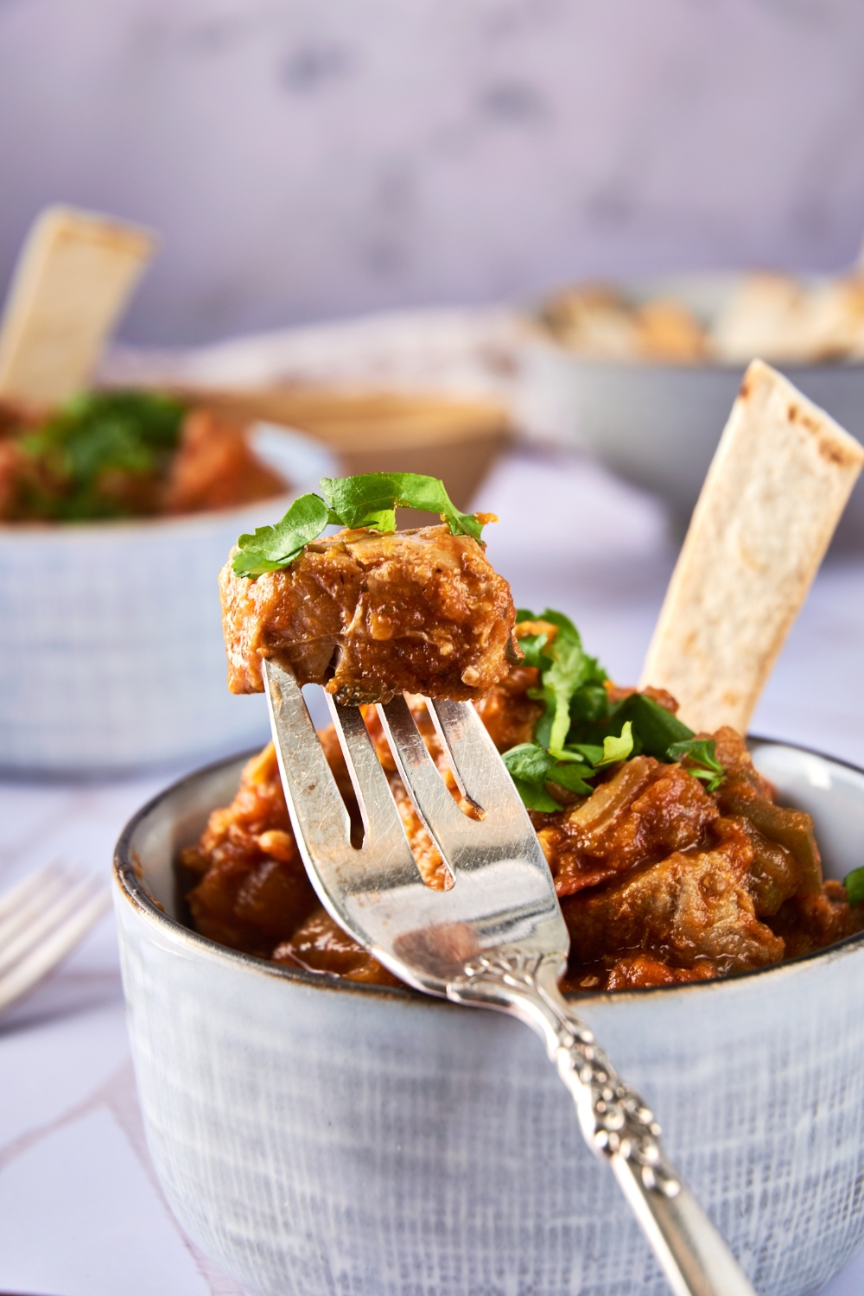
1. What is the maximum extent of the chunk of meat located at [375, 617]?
1.2 inches
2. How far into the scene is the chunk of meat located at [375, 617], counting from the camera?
8.5 inches
